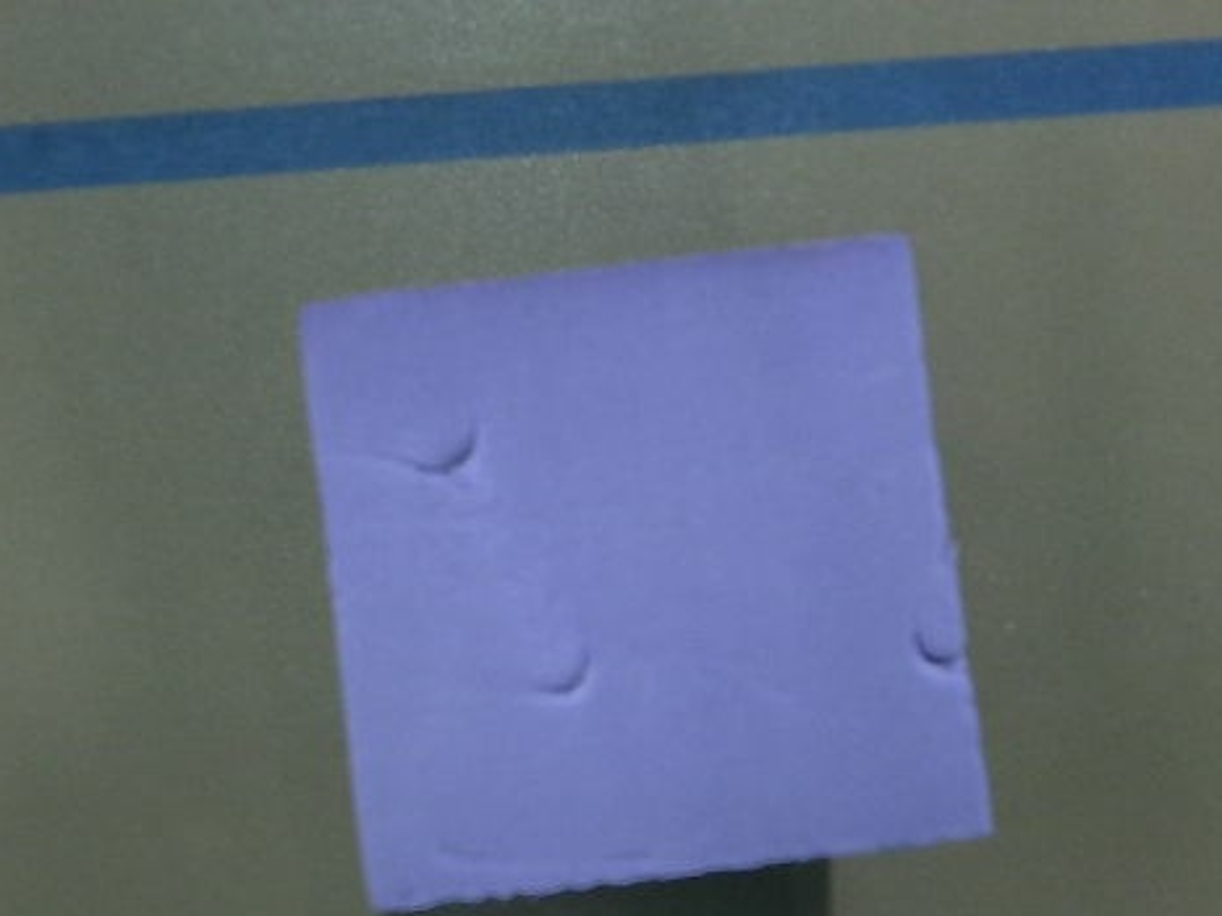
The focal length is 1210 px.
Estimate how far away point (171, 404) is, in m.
0.18
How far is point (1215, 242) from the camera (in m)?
0.18
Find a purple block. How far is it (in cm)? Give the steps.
Pixel: (650, 590)
Edge pixels: (335, 608), (948, 536)
Span in the image = sqrt((948 - 335)^2 + (608 - 536)^2) = 617 px
True span ≈ 6.0 cm
Distance = focal length * true span / span in the image = 1210 * 6.0 / 617 = 11.8 cm
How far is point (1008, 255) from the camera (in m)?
0.18
